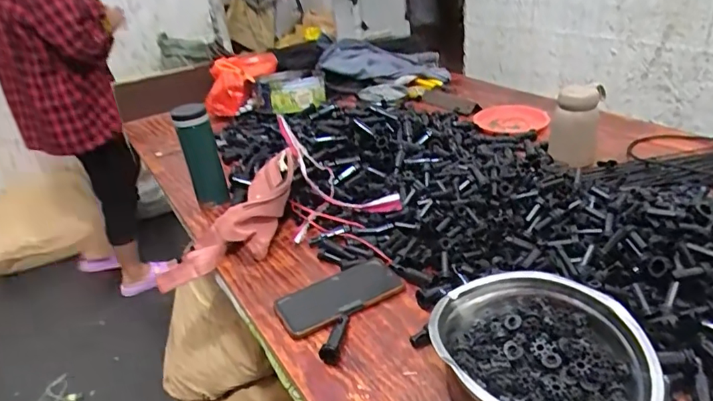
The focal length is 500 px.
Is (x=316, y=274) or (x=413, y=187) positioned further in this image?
(x=413, y=187)

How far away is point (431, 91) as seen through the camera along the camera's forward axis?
144.7 centimetres

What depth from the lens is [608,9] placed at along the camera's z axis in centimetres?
226.3

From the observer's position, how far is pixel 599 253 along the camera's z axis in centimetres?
61.5

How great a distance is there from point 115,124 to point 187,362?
960mm

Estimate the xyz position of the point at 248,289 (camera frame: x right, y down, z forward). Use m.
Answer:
(-0.153, 0.126, 0.707)

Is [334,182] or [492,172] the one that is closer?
[492,172]

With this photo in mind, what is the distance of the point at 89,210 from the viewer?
8.366 ft

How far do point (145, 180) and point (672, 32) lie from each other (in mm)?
2456

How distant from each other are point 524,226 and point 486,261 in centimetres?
9.4

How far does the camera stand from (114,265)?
86.06 inches

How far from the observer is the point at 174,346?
1147 millimetres

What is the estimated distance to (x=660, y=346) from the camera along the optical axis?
0.513m

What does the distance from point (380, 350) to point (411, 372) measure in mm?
49

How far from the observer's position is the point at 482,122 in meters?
1.223

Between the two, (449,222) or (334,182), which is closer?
(449,222)

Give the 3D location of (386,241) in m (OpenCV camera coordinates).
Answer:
(0.045, 0.061, 0.751)

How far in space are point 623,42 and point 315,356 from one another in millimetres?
2170

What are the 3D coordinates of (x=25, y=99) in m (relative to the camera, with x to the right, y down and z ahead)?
(-1.075, -0.327, 1.624)

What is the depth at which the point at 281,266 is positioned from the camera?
0.747m

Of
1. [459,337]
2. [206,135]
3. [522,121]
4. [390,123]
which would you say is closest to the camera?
[459,337]

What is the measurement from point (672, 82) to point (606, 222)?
1.747 meters

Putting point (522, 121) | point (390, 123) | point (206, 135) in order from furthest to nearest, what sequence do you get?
point (522, 121), point (390, 123), point (206, 135)
